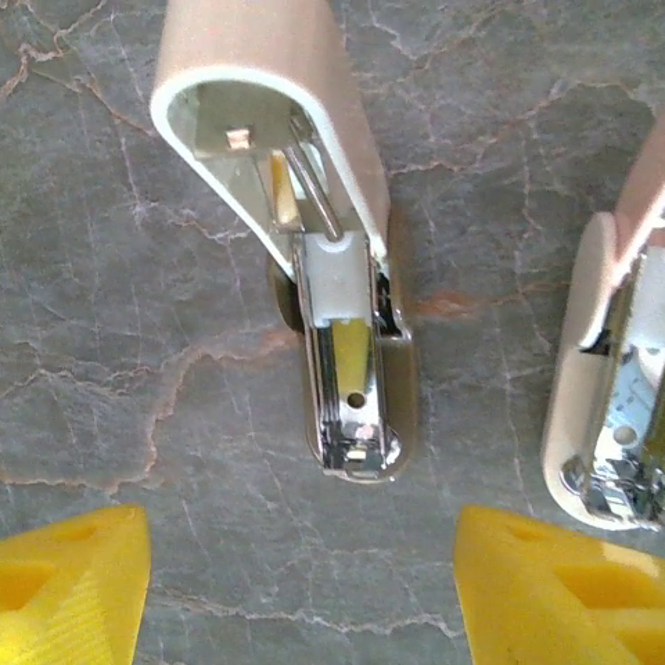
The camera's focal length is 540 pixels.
- So is the stapler near (650, 326) left of the fingers, or right of them?
- Right
- Where is the stapler near (650, 326) vertically relative to where my hand is pointing, in the wrist camera image, in cm?
- Up by 3.1 cm
- Distance from the jaw tips to the stapler near (650, 326) along the approach axis, in cm?
- 1.8 cm
